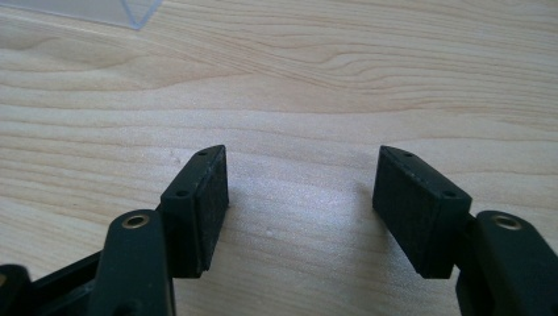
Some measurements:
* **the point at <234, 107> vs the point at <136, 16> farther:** point at <136, 16>
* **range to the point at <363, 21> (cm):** 16.2
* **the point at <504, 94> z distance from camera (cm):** 13.7
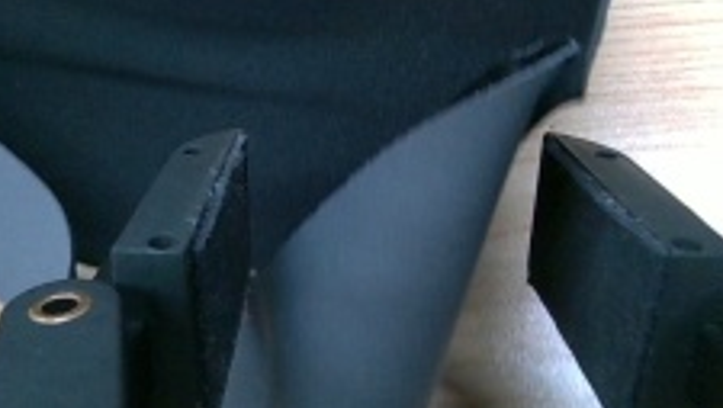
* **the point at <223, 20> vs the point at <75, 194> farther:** point at <223, 20>
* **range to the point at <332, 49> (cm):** 16.7
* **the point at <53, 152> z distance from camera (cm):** 15.7
